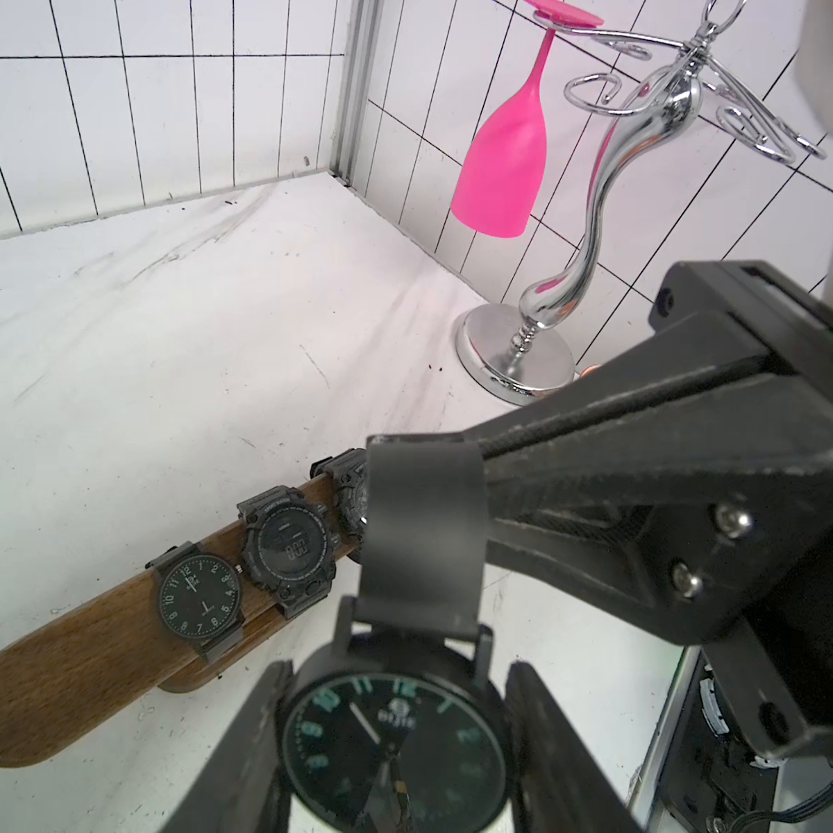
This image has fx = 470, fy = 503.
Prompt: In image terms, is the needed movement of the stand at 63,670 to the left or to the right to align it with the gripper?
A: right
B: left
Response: A

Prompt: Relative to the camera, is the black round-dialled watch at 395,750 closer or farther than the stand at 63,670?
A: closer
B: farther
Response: A

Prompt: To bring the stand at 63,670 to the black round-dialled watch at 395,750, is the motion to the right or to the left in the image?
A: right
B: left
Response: A

